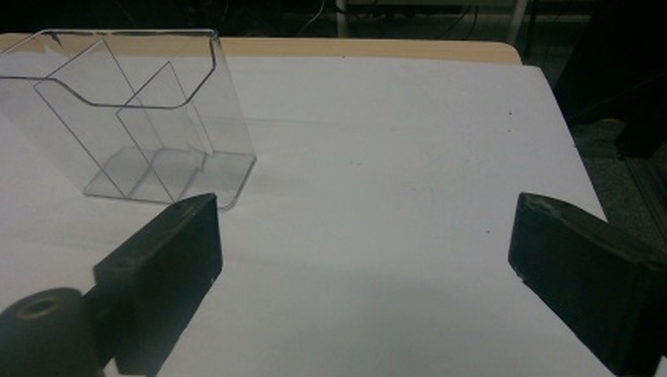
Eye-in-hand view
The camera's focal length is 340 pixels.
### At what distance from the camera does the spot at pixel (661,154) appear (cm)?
About 106.9 cm

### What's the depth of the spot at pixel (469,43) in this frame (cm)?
About 41.4 cm

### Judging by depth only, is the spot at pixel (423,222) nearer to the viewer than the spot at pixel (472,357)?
No

